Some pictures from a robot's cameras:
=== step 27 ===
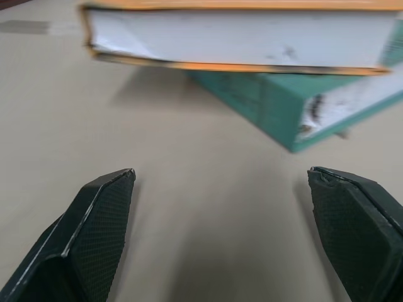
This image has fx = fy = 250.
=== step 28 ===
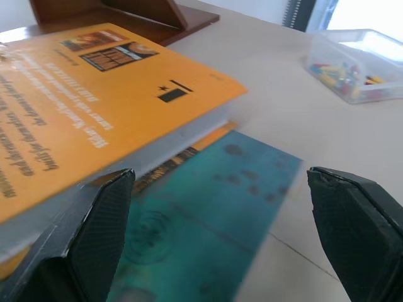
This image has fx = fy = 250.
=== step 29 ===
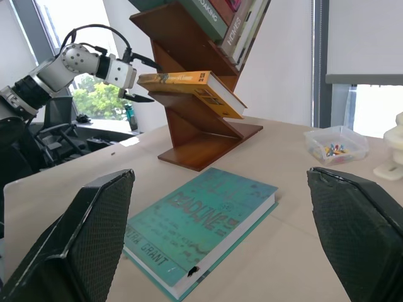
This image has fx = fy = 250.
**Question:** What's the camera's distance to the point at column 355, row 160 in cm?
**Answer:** 49.9 cm.

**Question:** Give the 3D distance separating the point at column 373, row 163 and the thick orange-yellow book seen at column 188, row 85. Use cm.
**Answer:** 39.3 cm.

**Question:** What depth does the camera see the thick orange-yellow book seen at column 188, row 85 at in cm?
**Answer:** 47.5 cm.

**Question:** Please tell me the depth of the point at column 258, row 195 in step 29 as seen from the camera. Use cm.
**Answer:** 40.9 cm.

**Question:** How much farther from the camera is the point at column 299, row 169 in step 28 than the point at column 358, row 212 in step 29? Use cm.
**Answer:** 11.4 cm.

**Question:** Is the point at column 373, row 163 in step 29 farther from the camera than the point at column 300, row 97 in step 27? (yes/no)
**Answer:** Yes.

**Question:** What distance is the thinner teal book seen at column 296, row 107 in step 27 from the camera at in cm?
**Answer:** 11.3 cm.

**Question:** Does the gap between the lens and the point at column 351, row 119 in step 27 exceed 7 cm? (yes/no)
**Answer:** Yes.

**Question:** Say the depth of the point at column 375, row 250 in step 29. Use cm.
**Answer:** 6.2 cm.

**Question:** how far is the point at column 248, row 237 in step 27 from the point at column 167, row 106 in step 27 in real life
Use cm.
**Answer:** 10.5 cm.

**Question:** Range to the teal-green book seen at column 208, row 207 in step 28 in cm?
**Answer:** 14.9 cm.

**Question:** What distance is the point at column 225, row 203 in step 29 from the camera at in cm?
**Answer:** 40.7 cm.

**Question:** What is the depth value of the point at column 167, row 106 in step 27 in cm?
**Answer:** 16.8 cm.

